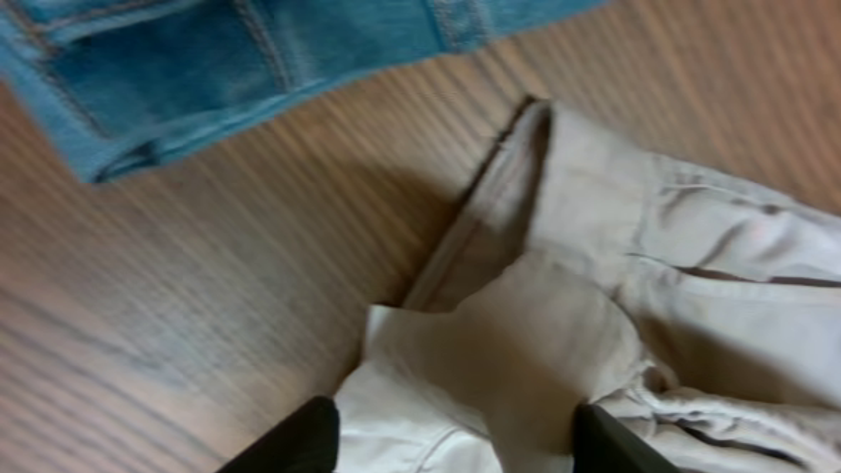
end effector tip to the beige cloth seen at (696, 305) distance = 11.8 cm
